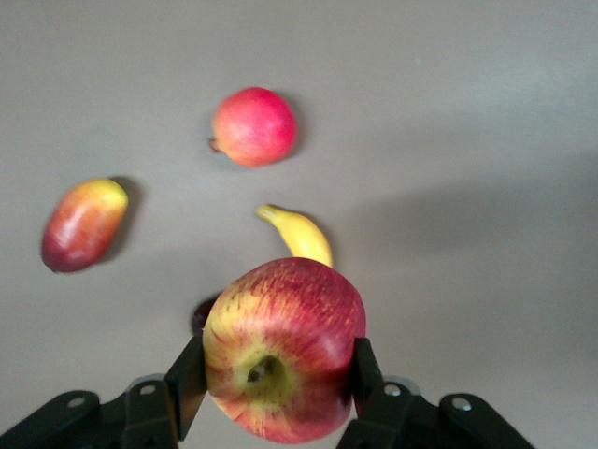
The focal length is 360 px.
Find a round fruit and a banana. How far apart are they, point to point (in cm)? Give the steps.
Round fruit: pixel (254, 126), depth ≈ 32.3 cm
Banana: pixel (301, 236), depth ≈ 37.9 cm
Difference across the image ≈ 10.7 cm
Depth difference = 37.9 - 32.3 = 5.6 cm
Straight-line distance = √(difference across the image² + depth difference²) = √(10.7² + 5.6²) = 12.1 cm
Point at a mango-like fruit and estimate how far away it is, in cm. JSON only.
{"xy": [84, 224], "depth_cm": 37.0}
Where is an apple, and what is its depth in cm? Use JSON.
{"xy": [291, 313], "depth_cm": 13.0}
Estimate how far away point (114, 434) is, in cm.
10.3
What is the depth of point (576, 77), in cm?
35.9
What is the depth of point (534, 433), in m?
0.44
